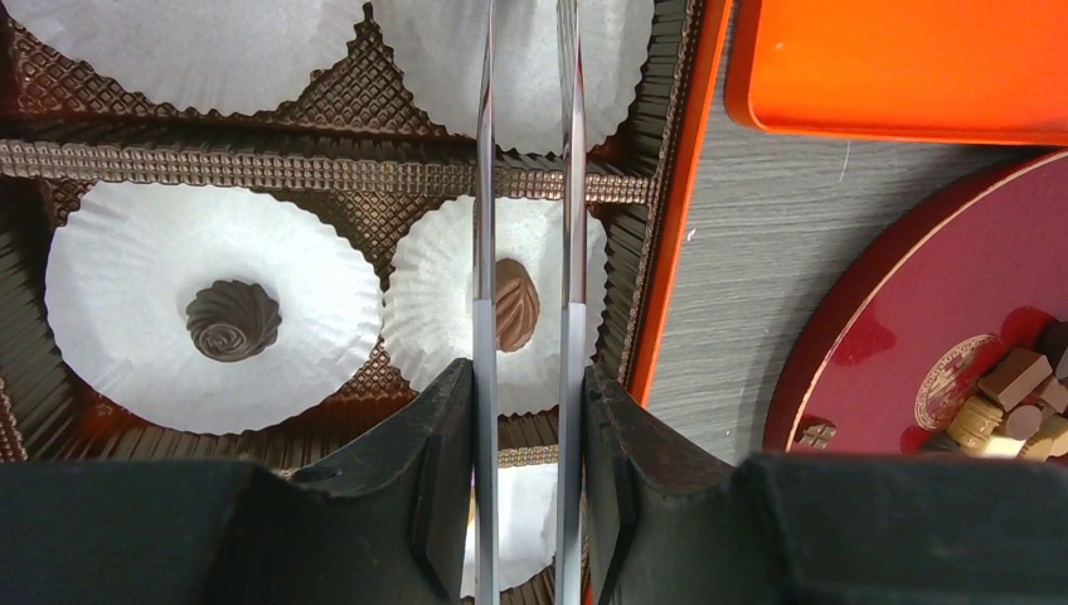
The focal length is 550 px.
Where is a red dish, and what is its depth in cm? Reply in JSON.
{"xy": [951, 295], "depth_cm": 30.7}
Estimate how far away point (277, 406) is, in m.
0.20
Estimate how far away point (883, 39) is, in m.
0.23
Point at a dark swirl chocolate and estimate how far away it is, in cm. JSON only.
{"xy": [232, 311], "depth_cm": 18.3}
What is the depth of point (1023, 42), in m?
0.25
